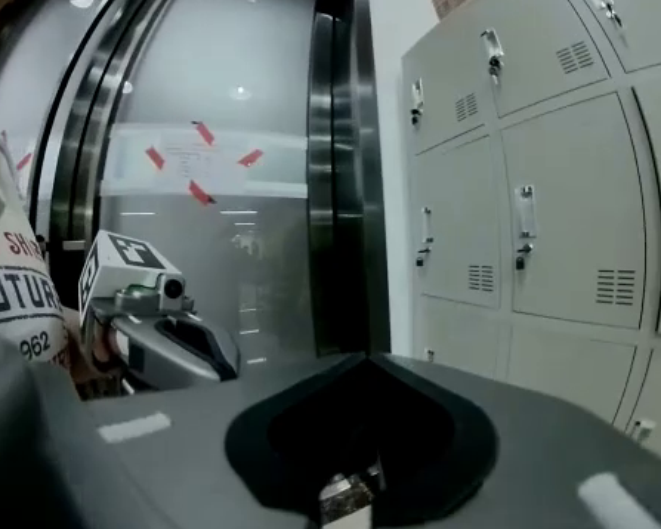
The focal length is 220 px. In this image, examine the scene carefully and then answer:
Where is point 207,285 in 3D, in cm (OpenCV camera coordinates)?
(-39.5, 7.2, 70.2)

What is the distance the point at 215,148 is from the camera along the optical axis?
0.675 m

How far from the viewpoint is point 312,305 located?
81.7 centimetres

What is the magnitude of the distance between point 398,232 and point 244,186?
1.746 feet

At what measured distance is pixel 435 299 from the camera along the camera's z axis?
2.003 ft

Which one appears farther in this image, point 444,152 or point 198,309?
point 198,309

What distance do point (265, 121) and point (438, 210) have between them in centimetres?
67.8

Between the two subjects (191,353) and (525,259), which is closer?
(191,353)

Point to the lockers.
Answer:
(599, 212)

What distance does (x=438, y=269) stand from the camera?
0.592 metres

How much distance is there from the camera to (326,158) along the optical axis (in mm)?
792

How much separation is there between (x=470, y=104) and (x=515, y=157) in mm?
204

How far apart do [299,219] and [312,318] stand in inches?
14.16

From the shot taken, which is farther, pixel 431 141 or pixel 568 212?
pixel 431 141

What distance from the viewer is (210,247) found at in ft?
2.290

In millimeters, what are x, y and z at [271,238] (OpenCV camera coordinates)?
(-202, -86, 762)

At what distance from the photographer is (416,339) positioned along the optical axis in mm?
704

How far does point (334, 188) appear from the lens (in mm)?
787
